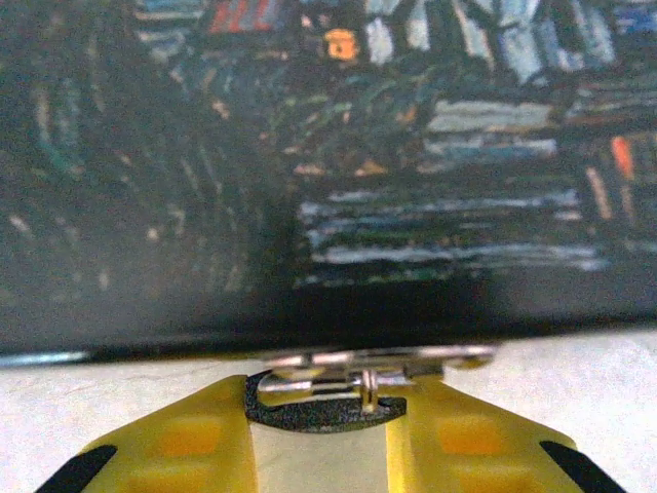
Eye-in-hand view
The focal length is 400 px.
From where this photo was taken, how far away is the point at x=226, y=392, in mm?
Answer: From where the picture was taken, the point at x=226, y=392 is about 82 mm away.
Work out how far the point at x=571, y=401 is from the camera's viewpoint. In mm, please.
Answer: The camera sees the point at x=571, y=401 at a depth of 110 mm.
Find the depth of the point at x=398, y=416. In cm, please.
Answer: The point at x=398, y=416 lies at roughly 7.1 cm from the camera.
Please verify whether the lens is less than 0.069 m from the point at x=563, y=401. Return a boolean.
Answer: False
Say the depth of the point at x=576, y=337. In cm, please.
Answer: The point at x=576, y=337 appears at a camera distance of 11.5 cm.
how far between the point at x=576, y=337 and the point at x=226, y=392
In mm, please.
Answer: The vector from the point at x=576, y=337 to the point at x=226, y=392 has a length of 98 mm.
